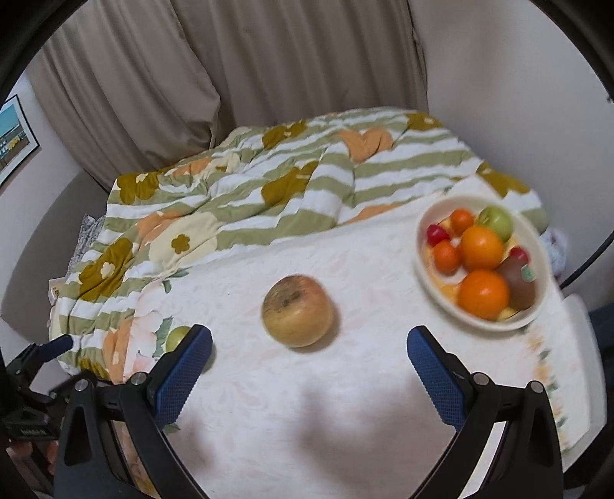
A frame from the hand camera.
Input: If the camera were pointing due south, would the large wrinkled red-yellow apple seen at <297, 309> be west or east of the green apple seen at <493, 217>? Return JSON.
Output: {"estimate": "east"}
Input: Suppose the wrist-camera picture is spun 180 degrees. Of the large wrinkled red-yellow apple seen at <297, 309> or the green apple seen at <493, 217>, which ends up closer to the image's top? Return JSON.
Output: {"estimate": "the large wrinkled red-yellow apple"}
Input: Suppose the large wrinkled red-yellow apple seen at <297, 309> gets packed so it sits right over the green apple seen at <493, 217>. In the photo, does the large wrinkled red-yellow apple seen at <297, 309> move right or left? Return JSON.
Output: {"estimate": "right"}
